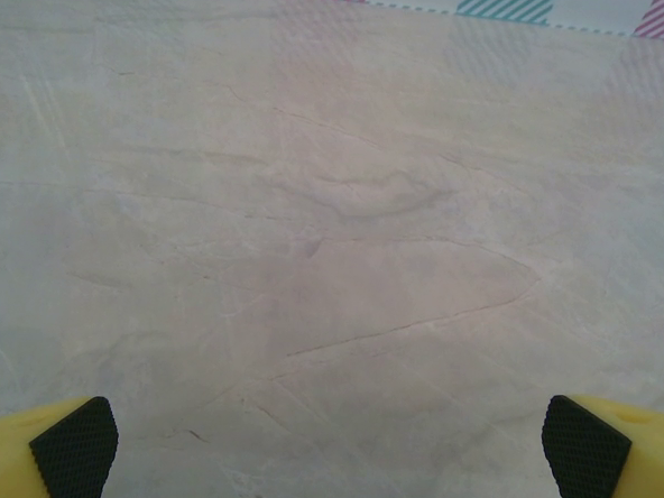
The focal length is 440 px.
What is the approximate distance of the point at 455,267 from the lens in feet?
0.64

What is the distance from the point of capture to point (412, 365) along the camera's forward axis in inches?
6.40

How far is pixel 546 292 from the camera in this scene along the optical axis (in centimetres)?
19.2

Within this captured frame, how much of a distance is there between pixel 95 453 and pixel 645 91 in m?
0.40

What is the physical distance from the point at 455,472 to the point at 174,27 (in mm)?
328

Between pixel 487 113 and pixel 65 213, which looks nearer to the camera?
pixel 65 213

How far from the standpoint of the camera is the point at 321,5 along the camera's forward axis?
36.7cm

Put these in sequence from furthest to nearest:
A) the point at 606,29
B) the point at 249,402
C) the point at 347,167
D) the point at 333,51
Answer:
the point at 606,29 > the point at 333,51 > the point at 347,167 > the point at 249,402

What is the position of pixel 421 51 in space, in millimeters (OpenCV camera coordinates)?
(67, -148, 330)

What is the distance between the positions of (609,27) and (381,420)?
435 millimetres

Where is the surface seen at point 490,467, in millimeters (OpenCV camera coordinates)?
(51, 71, 142)

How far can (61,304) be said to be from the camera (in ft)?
0.53

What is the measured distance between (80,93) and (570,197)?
280 millimetres

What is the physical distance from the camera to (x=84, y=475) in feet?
0.27

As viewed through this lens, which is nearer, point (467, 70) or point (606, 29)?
point (467, 70)

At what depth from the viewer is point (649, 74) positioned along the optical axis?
34.7 centimetres

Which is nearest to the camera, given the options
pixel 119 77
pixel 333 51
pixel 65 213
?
pixel 65 213

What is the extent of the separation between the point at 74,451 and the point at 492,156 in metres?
0.24

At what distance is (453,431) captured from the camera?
148 mm

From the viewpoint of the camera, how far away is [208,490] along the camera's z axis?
12.8 centimetres

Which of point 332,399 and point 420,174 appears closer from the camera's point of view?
point 332,399

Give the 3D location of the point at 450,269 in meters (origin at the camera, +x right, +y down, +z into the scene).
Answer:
(0.052, 0.009, 0.195)

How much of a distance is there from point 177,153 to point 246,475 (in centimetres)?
16.0
